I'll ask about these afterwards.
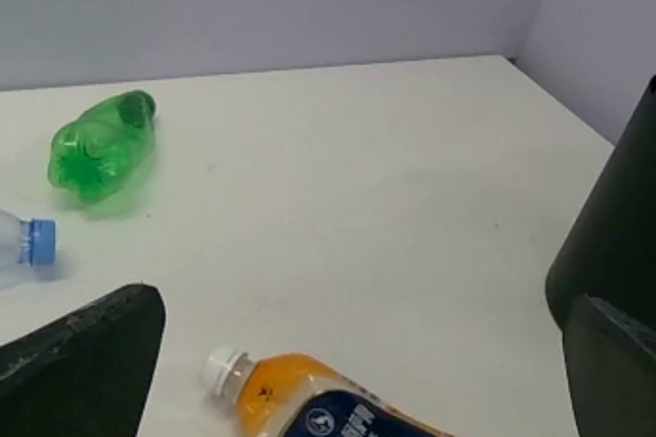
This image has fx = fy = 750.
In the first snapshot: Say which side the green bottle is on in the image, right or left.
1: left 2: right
1
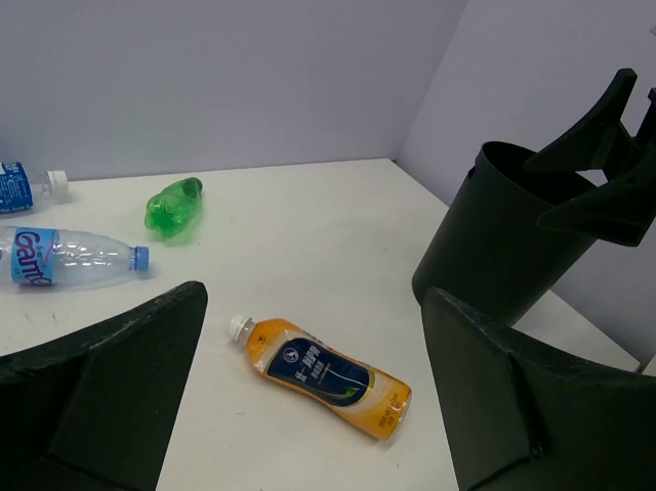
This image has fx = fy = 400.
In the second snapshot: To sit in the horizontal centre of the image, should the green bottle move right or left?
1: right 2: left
1
